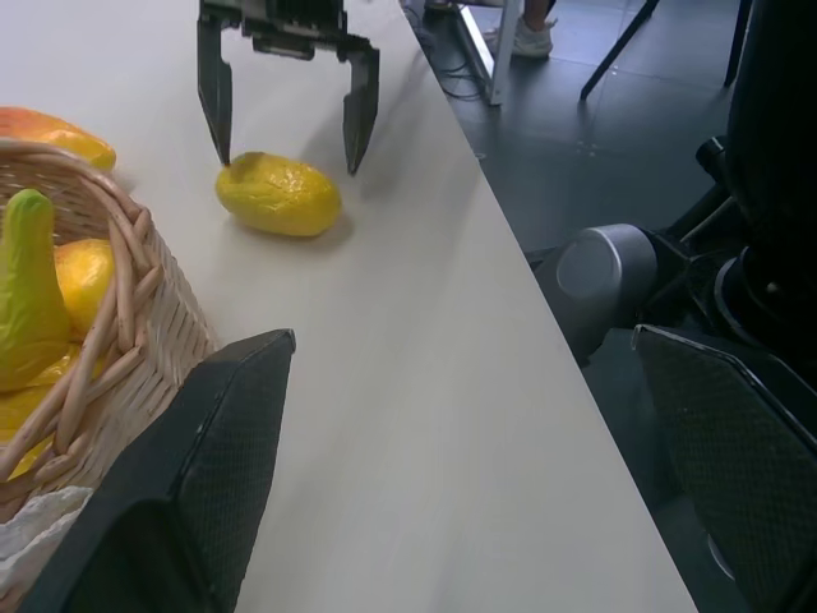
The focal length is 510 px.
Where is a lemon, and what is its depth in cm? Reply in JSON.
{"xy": [276, 194], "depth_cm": 29.2}
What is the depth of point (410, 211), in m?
0.327
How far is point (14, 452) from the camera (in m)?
0.117
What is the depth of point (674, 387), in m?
0.090
